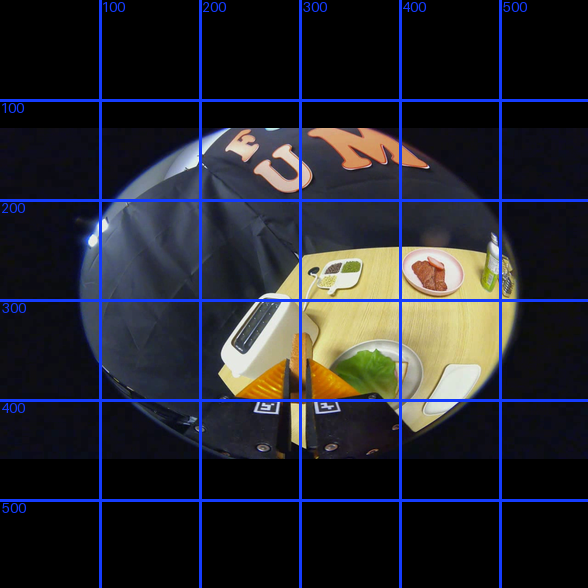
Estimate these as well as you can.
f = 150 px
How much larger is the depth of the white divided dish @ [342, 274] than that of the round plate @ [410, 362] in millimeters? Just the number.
297
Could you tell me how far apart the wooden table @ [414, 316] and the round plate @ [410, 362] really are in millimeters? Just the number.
132
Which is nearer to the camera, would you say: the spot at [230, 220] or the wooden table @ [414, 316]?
wooden table @ [414, 316]
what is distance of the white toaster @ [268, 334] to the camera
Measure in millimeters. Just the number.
267
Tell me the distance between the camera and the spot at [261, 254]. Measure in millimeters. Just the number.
954
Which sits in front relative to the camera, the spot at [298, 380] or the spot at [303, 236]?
spot at [298, 380]
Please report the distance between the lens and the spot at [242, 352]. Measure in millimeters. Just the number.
254
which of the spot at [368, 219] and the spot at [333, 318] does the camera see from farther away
spot at [368, 219]
